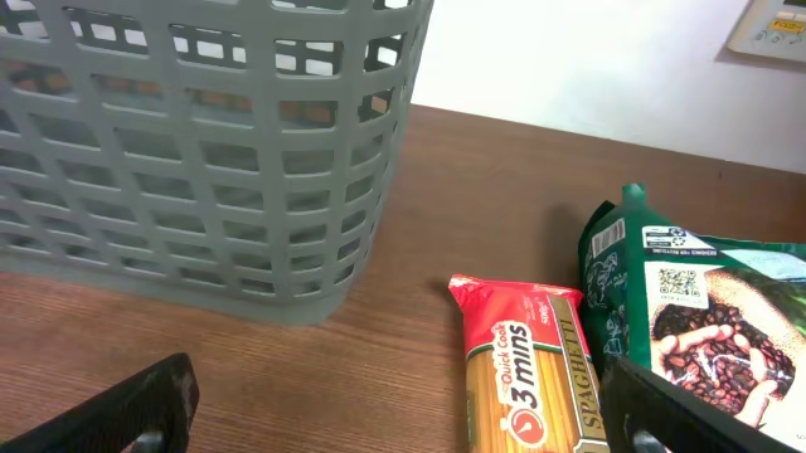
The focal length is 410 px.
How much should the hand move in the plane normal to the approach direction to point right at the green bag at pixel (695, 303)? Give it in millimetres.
171 millimetres right, 68 millimetres down
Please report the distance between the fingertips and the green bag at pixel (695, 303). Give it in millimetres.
About 222 millimetres
